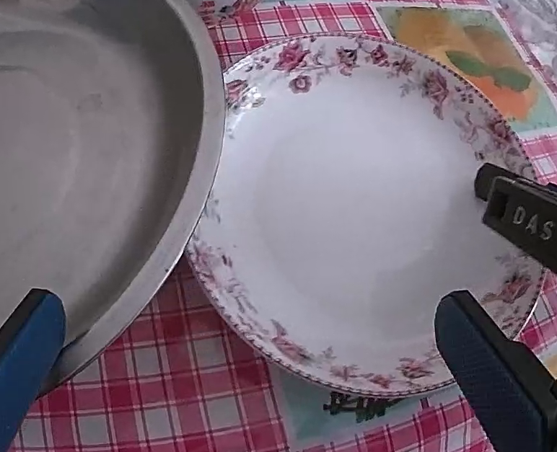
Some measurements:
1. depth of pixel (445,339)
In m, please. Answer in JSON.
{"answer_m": 0.105}
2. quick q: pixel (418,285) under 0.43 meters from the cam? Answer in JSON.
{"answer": true}
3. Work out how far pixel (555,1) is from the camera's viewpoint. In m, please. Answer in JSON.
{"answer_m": 0.340}
